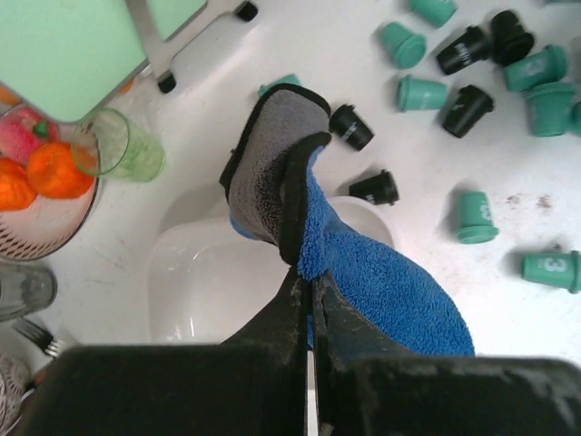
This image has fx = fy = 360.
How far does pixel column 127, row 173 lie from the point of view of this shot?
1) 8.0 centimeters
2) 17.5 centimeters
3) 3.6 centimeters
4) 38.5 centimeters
4)
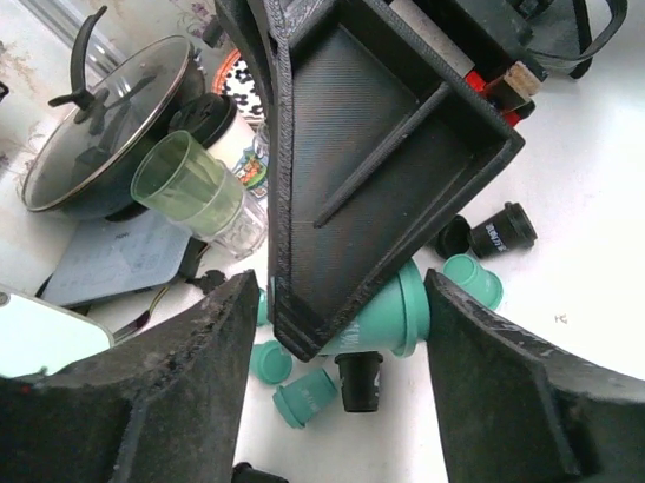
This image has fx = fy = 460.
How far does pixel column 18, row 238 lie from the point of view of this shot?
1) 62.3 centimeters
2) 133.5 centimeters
1)
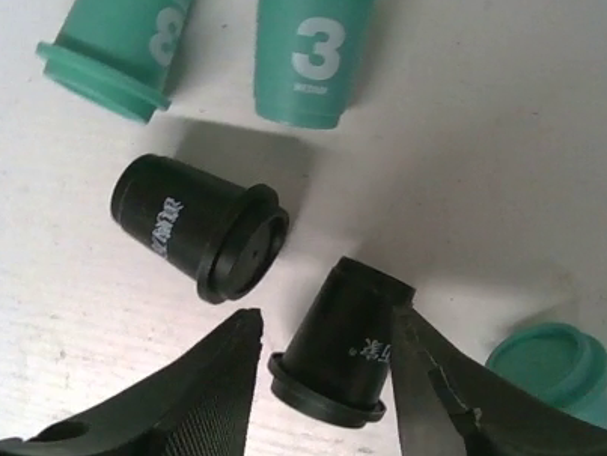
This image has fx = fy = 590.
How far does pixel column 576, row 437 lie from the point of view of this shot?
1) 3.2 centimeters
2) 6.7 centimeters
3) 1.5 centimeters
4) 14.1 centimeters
2)
